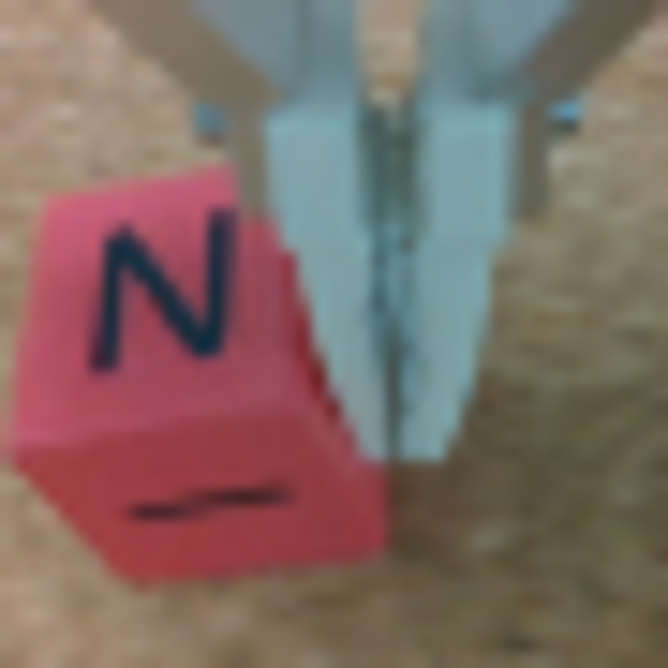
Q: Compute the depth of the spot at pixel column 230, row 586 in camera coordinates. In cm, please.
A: About 18.9 cm
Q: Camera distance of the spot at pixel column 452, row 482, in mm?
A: About 188 mm
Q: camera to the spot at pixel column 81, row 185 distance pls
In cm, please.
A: About 23.3 cm
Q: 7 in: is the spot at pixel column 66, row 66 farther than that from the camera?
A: Yes
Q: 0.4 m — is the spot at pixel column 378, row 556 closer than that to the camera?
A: Yes
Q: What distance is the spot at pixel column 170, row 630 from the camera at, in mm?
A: About 188 mm
